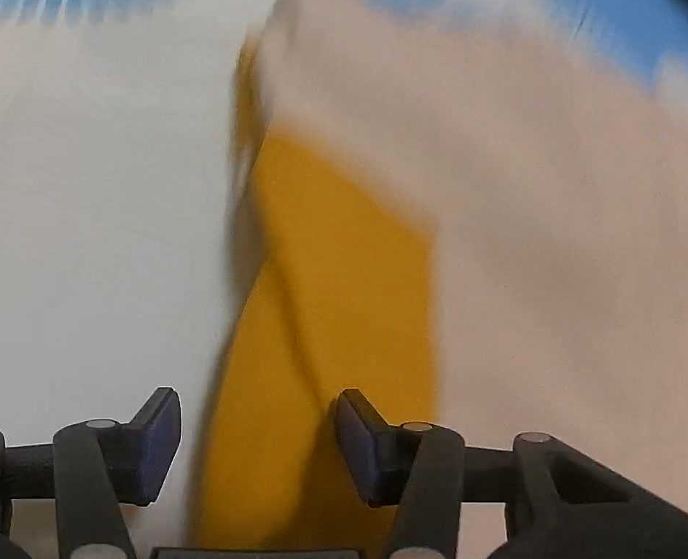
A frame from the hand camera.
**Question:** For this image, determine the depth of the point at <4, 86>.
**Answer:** It's 231 millimeters away.

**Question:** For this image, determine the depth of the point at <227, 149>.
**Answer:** It's 269 millimeters away.

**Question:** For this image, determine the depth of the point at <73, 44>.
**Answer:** It's 258 millimeters away.

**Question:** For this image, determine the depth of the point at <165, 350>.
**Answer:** It's 216 millimeters away.

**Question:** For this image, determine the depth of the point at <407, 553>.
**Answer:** It's 65 millimeters away.

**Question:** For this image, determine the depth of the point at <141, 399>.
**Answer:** It's 204 millimeters away.

